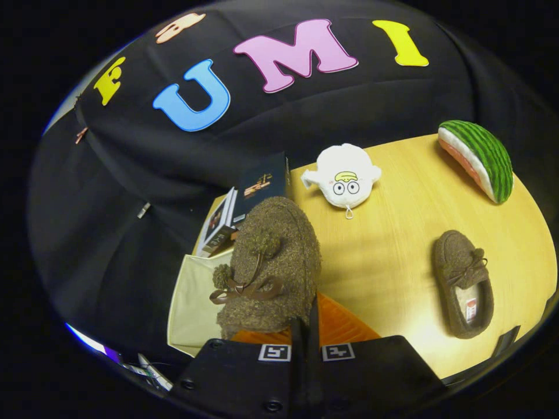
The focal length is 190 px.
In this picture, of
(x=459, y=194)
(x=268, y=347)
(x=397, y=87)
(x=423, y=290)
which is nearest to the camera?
(x=268, y=347)

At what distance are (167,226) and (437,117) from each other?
60.62 inches

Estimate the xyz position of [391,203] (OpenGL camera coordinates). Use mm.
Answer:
(265, 19, -403)

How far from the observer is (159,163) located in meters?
0.810

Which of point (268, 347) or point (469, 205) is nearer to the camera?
point (268, 347)

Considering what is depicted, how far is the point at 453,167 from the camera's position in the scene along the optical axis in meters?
0.345

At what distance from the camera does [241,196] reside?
1.765 feet

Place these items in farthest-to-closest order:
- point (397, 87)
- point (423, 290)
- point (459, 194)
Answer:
point (397, 87) > point (459, 194) > point (423, 290)

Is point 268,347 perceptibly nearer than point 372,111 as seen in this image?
Yes

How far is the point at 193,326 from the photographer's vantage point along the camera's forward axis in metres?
0.324

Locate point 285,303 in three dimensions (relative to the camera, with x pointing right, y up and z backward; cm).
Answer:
(0.2, -6.6, -10.4)

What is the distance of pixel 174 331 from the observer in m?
0.278

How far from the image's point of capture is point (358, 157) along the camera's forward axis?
1.403ft

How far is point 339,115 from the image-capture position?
60.3 cm

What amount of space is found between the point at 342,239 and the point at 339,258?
53mm

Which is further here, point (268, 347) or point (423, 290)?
point (423, 290)

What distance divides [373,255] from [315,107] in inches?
23.32

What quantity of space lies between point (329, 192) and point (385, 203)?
141 millimetres

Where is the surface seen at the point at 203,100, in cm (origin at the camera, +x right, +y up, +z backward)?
(-31.3, 48.1, -58.6)

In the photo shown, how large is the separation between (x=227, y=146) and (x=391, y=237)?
2.347 ft

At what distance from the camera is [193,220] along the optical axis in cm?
107.8

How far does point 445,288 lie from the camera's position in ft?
0.645

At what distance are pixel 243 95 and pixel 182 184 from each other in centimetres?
61.1
